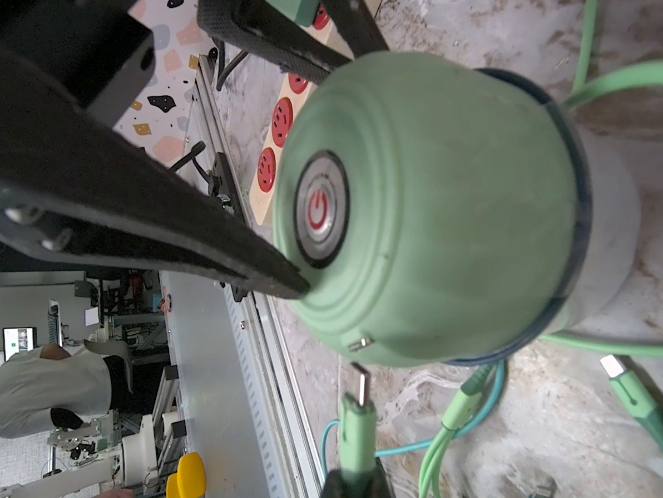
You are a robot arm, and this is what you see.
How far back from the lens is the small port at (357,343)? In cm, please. It's about 8.7 cm away.
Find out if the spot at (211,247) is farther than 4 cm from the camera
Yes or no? yes
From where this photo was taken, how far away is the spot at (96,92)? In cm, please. 10.9 cm, roughly.
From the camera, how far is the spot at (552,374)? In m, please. Maybe 0.153 m.
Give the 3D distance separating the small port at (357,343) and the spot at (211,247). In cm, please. I'd say 3.8 cm.
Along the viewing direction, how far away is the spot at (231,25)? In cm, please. That's 13.6 cm.
